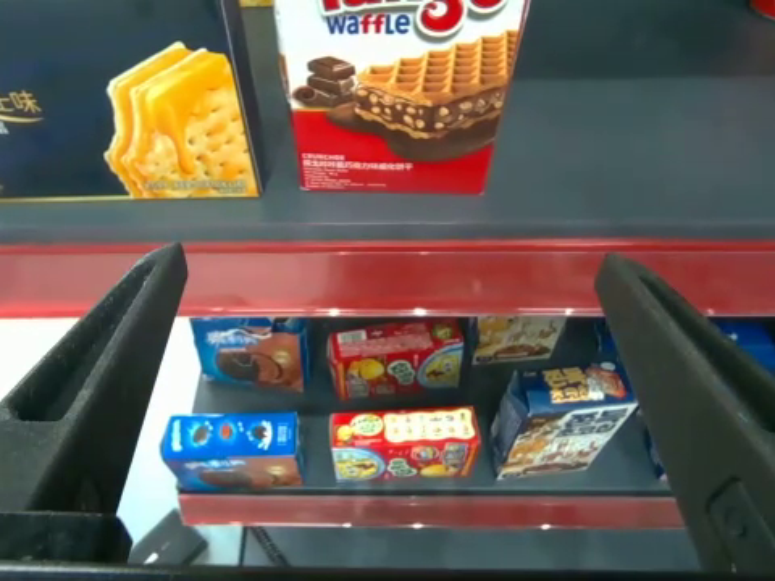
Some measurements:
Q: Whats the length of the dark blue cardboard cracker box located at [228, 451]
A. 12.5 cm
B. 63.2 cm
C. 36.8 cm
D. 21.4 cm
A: A
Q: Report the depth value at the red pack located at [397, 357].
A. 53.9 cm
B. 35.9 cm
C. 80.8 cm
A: A
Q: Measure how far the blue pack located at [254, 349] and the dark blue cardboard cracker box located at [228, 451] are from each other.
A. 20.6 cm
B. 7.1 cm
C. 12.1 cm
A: C
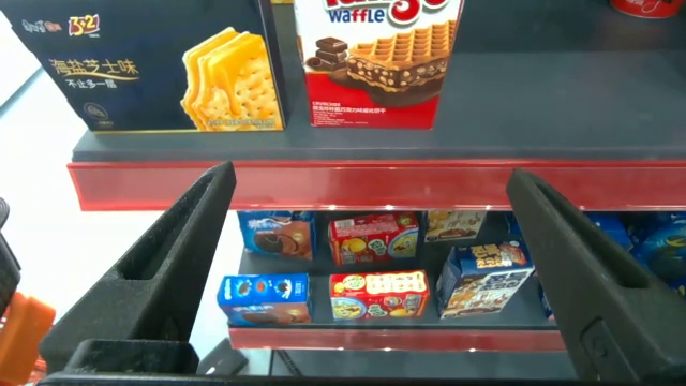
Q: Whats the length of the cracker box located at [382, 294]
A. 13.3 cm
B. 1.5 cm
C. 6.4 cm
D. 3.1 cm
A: A
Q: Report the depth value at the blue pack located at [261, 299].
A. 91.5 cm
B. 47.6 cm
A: B
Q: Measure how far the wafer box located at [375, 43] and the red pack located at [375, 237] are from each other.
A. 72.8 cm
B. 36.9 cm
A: B
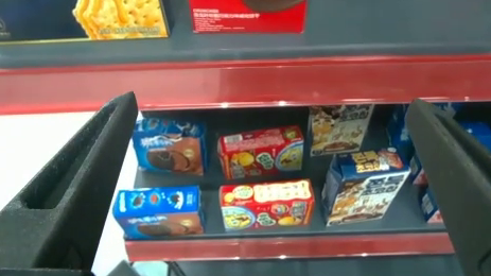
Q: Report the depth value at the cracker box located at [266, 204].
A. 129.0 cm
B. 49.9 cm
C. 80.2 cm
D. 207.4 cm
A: B
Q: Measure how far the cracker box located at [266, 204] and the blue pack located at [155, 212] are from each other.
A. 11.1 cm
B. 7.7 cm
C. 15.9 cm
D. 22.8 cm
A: C
